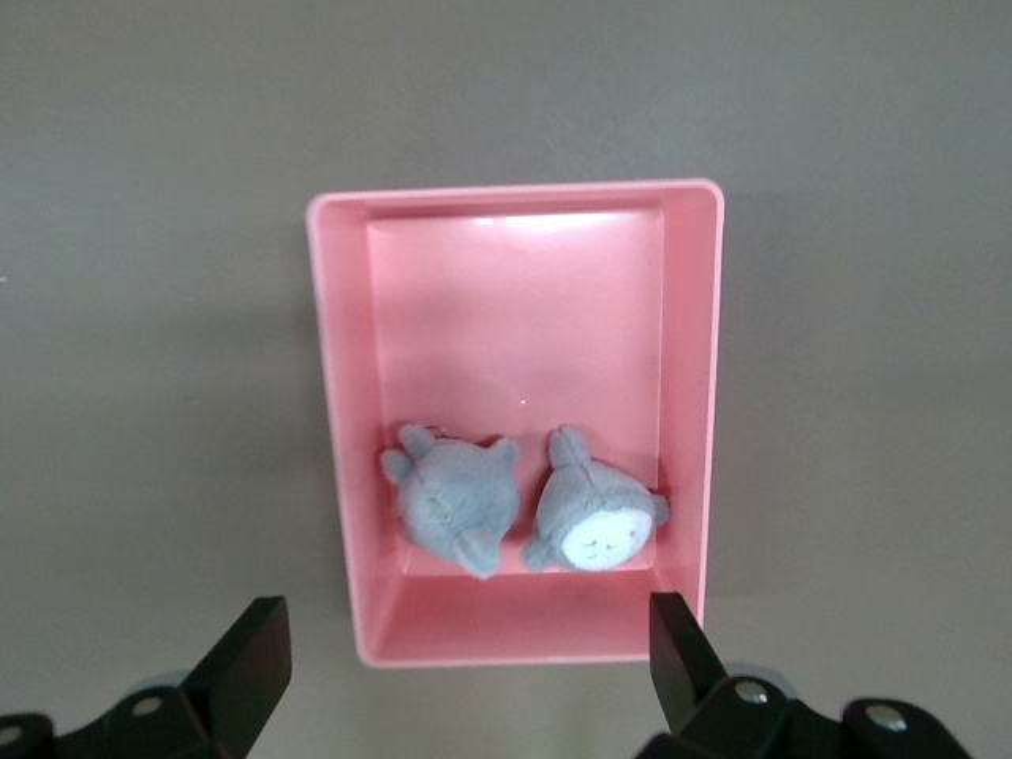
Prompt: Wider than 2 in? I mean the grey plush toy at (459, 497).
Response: yes

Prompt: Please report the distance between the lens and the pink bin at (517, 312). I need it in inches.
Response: 18.3 in

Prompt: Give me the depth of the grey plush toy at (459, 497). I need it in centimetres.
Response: 43.3 cm

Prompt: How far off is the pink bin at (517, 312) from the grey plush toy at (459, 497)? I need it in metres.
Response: 0.144 m

